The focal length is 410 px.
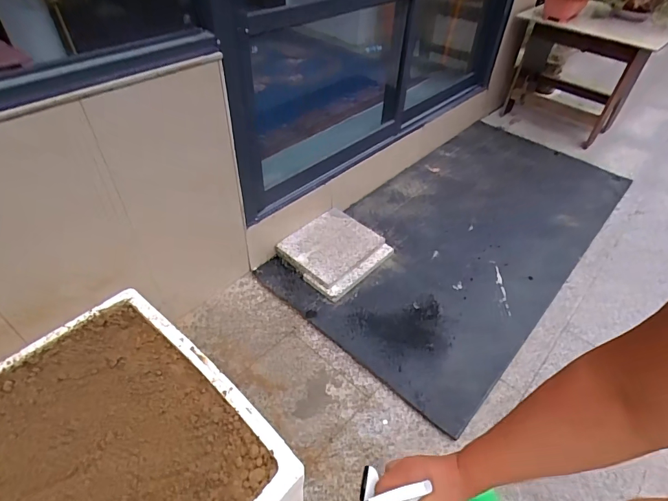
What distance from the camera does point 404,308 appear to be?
1298 mm

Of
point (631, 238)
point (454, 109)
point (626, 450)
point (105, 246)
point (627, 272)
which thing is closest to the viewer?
point (626, 450)

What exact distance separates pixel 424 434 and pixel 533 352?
448mm

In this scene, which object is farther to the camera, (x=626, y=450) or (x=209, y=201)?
(x=209, y=201)

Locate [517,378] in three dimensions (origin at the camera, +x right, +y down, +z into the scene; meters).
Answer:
(0.523, 0.366, 1.155)

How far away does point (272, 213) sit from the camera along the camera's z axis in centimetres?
135.9

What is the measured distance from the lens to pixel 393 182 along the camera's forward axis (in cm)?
184.0

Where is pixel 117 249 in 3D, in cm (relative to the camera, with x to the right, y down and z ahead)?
(-61.5, -0.3, 115.0)

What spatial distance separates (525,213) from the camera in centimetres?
173.0

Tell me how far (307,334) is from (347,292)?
0.666 feet

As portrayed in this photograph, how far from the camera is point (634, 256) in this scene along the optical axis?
160.2 centimetres

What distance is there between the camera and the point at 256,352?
3.878ft

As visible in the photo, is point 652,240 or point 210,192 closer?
point 210,192

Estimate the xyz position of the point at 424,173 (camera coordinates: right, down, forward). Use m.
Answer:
(0.434, -0.369, 1.931)

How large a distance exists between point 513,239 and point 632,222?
60.6 centimetres

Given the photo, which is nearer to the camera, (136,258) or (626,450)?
(626,450)

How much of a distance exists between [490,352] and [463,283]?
270 millimetres

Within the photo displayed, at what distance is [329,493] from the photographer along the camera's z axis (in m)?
0.920

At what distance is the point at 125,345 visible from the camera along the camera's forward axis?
87.5cm

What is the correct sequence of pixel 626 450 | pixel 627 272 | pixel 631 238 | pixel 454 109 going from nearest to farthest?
1. pixel 626 450
2. pixel 627 272
3. pixel 631 238
4. pixel 454 109

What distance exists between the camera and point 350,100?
6.594 feet

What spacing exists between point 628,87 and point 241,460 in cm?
263.5

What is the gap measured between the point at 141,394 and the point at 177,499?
219 millimetres
